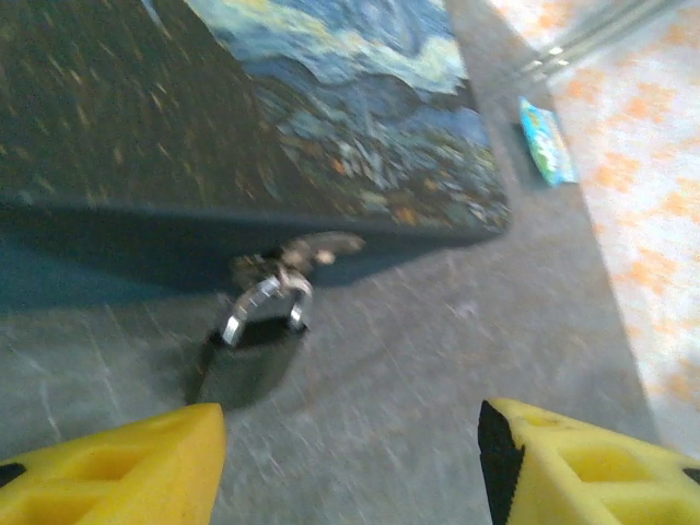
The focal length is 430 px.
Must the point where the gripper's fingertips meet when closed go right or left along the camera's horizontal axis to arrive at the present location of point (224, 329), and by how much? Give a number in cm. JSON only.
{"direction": "left", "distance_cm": 3.2}

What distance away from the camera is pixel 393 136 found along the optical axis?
0.112 m

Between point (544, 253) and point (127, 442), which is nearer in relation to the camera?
point (127, 442)

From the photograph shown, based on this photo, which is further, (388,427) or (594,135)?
(594,135)

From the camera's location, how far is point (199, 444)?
83mm

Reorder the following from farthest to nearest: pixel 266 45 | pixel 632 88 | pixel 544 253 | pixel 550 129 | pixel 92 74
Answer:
pixel 632 88 → pixel 550 129 → pixel 544 253 → pixel 266 45 → pixel 92 74

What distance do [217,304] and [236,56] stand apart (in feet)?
0.286

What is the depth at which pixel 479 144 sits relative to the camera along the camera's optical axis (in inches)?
5.93

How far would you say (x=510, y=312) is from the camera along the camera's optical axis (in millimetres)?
299

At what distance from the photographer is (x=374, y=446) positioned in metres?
0.177

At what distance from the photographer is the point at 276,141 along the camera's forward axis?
0.082 m

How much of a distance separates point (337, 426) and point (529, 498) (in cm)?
10.8

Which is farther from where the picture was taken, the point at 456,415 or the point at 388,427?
the point at 456,415

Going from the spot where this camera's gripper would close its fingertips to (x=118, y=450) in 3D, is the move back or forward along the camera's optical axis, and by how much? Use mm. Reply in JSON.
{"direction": "back", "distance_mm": 22}

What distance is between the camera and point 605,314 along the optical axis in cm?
46.0

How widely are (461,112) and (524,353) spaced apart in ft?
0.677

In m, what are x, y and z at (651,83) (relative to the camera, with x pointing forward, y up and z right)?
(0.566, 0.239, 0.407)

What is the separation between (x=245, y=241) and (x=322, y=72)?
0.044 meters

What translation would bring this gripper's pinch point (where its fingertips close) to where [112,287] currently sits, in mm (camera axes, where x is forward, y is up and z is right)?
(10, 29, -58)

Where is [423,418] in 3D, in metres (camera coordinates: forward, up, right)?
(0.203, -0.073, 0.038)

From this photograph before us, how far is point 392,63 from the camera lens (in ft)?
0.404

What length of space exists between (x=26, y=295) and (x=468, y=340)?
215 mm

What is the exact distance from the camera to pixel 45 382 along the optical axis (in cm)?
10.7

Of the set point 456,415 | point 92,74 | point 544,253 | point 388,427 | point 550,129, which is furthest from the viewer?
point 550,129

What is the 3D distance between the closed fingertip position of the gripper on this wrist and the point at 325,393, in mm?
75

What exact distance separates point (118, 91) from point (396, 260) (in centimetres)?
10.4

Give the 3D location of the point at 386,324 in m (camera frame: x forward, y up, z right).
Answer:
(0.204, -0.029, 0.020)
